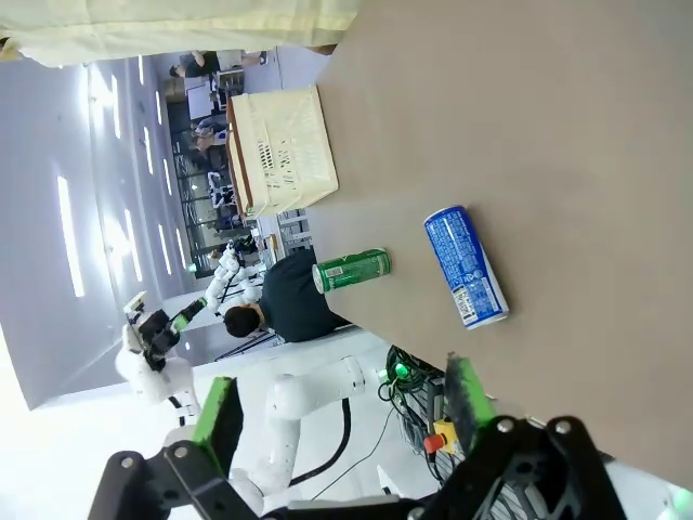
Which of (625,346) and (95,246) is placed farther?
(95,246)

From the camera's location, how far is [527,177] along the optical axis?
337 mm

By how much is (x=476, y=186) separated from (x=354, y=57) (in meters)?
0.370

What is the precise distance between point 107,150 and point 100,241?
1386mm

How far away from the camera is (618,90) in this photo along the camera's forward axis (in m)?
0.215

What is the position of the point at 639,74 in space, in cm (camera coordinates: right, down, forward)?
(20.5, -13.5, 19.3)

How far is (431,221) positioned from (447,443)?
599mm

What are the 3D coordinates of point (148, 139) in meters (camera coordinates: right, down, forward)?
(-2.831, -1.834, 4.916)

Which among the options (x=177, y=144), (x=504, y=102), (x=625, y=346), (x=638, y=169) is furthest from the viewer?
(x=177, y=144)

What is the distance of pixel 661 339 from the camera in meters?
0.225

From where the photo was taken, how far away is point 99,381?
258.6 centimetres

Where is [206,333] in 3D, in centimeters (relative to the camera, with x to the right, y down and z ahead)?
(-209.7, 99.1, 555.4)

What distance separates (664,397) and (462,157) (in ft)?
1.078

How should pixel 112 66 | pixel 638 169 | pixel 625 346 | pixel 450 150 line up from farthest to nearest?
pixel 112 66, pixel 450 150, pixel 625 346, pixel 638 169

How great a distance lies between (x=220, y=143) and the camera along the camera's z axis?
525.3 cm

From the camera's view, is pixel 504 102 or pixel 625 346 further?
pixel 504 102

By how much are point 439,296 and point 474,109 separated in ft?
0.899

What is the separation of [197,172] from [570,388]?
5.638 meters

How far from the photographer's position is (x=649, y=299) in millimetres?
234

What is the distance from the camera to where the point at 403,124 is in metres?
0.532

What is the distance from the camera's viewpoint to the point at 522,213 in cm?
35.8

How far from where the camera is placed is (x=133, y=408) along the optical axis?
169.0 cm

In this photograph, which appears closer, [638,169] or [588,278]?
[638,169]
